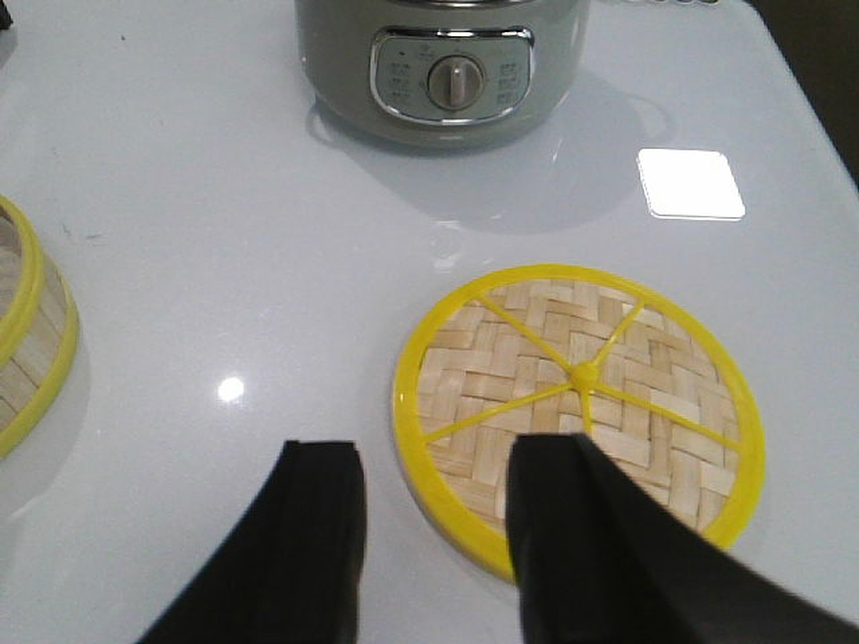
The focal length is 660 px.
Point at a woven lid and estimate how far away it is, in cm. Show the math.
Location: (550, 348)
Edges: (398, 439), (747, 388)
Span in the image = sqrt((747 - 398)^2 + (439 - 388)^2) = 353 px
True span ≈ 21.8 cm
Depth = focal length * true span / span in the image = 660 * 21.8 / 353 = 40.8 cm
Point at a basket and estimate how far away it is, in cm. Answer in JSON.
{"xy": [36, 305], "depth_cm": 38.5}
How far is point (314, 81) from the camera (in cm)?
54.6
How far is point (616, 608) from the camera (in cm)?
7.5
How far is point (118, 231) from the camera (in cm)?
49.3
